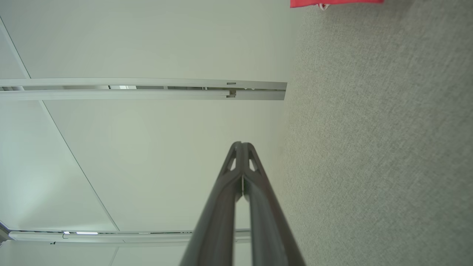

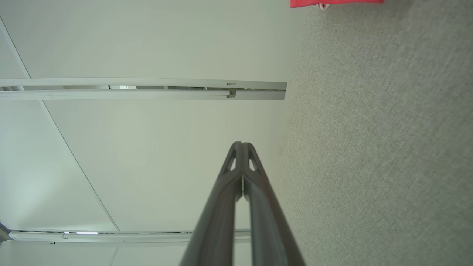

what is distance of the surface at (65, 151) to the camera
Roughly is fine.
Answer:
approx. 56 centimetres
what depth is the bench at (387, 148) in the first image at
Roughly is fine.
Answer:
approx. 15 centimetres
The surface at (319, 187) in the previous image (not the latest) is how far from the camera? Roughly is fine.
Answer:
approx. 26 centimetres
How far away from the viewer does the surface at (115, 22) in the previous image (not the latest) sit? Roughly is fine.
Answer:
approx. 42 centimetres
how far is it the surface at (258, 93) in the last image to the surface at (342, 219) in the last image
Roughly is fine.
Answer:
approx. 37 centimetres
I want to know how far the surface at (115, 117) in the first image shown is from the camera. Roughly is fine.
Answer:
approx. 51 centimetres
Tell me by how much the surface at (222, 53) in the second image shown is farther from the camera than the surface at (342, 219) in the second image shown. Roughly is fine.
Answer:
approx. 24 centimetres
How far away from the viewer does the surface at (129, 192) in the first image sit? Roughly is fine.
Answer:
approx. 68 centimetres
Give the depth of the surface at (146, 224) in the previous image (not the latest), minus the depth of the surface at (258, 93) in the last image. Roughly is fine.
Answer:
24 centimetres
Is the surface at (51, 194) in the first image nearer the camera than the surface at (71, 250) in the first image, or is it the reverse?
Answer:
the surface at (51, 194) in the first image
